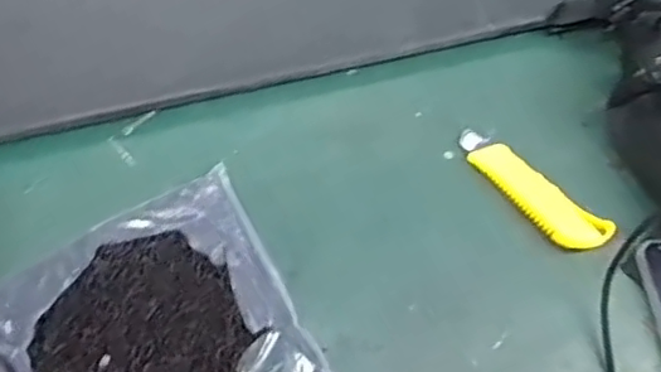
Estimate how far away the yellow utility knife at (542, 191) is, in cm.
63.5
